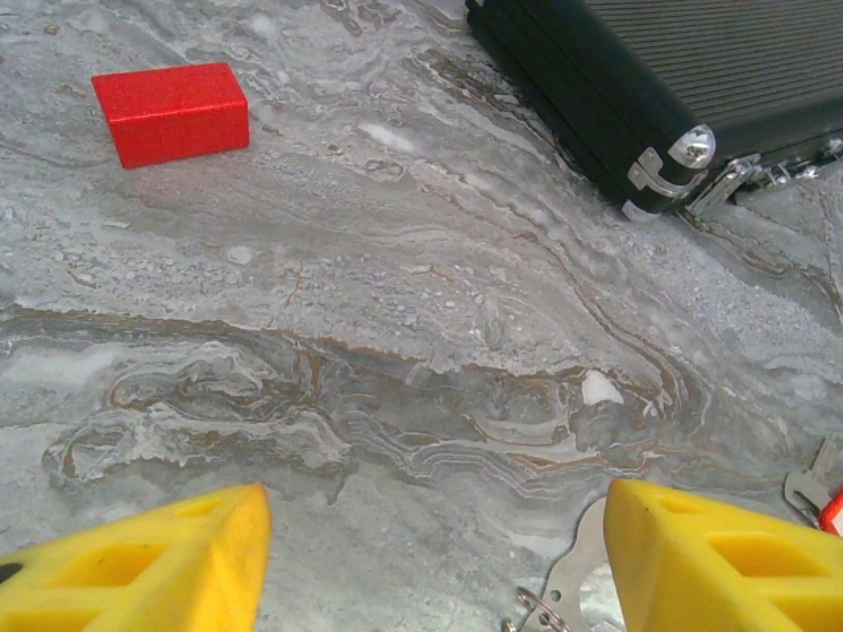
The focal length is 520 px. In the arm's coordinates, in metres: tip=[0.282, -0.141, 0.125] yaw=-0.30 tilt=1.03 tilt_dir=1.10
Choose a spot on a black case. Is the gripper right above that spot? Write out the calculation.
Black case: at (680, 102)
Where the gripper would land: (351, 572)
Gap right in the image: about 0.137 m
Gap up in the image: about 0.211 m
Image right, in the arm's axes = (cos(yaw), sin(yaw)) = (cos(-0.30), sin(-0.30)) = (0.955, -0.296)
Image up, in the arm's axes = (-sin(yaw), cos(yaw)) = (0.296, 0.955)
Move = gap right * image right + gap up * image up = 0.137 * (0.955, -0.296) + 0.211 * (0.296, 0.955) = (0.193, 0.161) m
Goal = tip + move = (0.282, -0.141) + (0.193, 0.161) = (0.475, 0.020) m
Length of the move = sqrt(0.193^2 + 0.161^2) = 0.251 m
Lined up (within 0.02 m)? 0.251 >= 0.02, so no
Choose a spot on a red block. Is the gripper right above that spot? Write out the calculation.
Red block: at (179, 112)
Where the gripper would land: (351, 572)
Gap right in the image: about -0.098 m
Gap up in the image: about 0.177 m
Image right, in the arm's axes = (cos(yaw), sin(yaw)) = (cos(-0.30), sin(-0.30)) = (0.955, -0.296)
Image up, in the arm's axes = (-sin(yaw), cos(yaw)) = (0.296, 0.955)
Move = gap right * image right + gap up * image up = -0.098 * (0.955, -0.296) + 0.177 * (0.296, 0.955) = (-0.041, 0.198) m
Goal = tip + move = (0.282, -0.141) + (-0.041, 0.198) = (0.241, 0.057) m
Length of the move = sqrt((-0.041)^2 + 0.198^2) = 0.202 m
Lined up (within 0.02 m)? 0.202 >= 0.02, so no
